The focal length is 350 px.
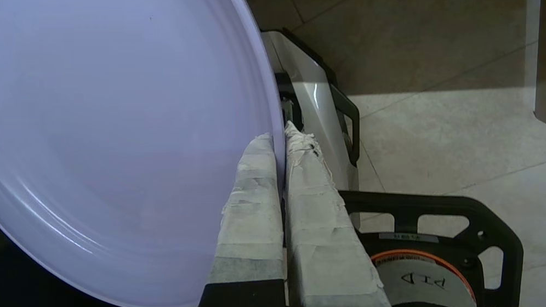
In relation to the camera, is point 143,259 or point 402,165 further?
point 402,165

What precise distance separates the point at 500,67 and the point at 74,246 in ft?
3.22

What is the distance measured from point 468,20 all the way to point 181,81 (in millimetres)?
908

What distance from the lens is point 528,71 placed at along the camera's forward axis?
862 mm

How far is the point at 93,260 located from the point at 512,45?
3.228ft

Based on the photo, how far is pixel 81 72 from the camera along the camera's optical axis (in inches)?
6.77

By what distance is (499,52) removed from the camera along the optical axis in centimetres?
86.8

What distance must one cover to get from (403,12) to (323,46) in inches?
8.15

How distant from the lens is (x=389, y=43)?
36.13 inches

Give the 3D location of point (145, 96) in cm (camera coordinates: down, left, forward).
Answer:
(-2.7, 6.1, 16.6)

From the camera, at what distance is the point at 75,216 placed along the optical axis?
20.5cm

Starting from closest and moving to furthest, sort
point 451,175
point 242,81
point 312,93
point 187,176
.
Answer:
1. point 242,81
2. point 187,176
3. point 312,93
4. point 451,175

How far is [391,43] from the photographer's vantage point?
3.009 ft

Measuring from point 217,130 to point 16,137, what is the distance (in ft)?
0.43

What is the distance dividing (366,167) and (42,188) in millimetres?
944

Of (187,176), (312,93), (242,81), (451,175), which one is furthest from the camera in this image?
(451,175)

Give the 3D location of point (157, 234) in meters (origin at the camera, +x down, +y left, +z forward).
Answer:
(0.045, 0.065, 0.194)

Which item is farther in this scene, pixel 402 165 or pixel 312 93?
pixel 402 165

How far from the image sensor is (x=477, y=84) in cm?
90.3

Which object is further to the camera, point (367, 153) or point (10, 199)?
point (367, 153)

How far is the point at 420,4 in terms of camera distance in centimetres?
87.3

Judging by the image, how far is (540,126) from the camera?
90.1 cm

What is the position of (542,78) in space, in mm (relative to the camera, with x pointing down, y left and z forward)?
(-168, -603, 824)
